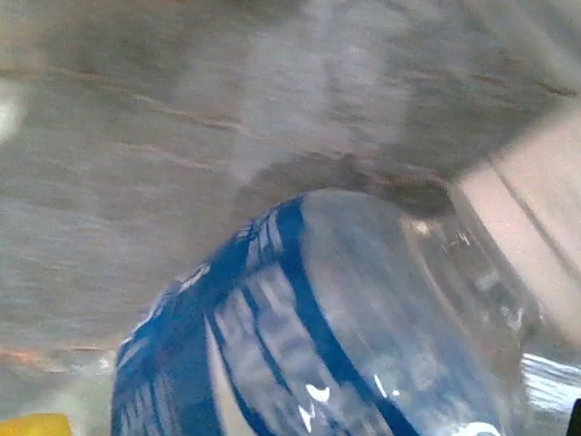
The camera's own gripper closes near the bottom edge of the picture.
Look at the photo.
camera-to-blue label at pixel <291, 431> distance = 75 mm.
